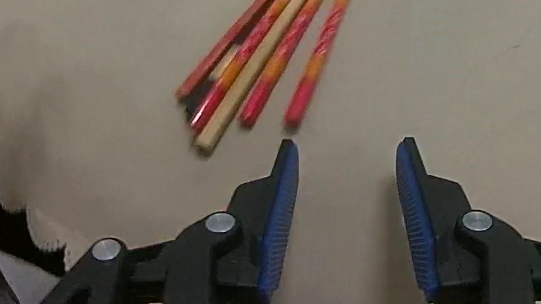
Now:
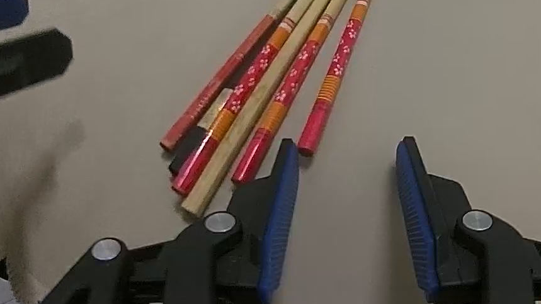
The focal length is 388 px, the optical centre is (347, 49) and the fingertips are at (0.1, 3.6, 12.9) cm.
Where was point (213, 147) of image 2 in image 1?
[222, 94]
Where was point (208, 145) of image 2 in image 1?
[218, 92]
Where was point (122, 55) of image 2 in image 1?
[135, 25]
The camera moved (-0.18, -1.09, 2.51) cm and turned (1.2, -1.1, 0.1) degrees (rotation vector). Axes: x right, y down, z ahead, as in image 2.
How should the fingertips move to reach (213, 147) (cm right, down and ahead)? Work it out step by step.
In image 1: (222, 94)
Lens distortion: too large to triangulate
Depth by eye ≈ 12.9 cm
Right of the camera ≈ -4.8 cm
Down from the camera ≈ 3.5 cm
From the fingertips = (right, down, depth) − fingertips = (-4.8, 3.5, 12.9) − (0.1, 3.6, 12.9) = (-4.9, -0.1, 0.0) cm
Would the fingertips close on that exact spot? maybe
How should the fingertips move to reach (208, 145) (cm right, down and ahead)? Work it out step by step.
In image 1: (218, 92)
Lens distortion: too large to triangulate
Depth by eye ≈ 12.8 cm
Right of the camera ≈ -4.9 cm
Down from the camera ≈ 3.4 cm
From the fingertips = (right, down, depth) − fingertips = (-4.9, 3.4, 12.8) − (0.1, 3.6, 12.9) = (-5.0, -0.2, -0.1) cm
Would the fingertips close on that exact spot? no
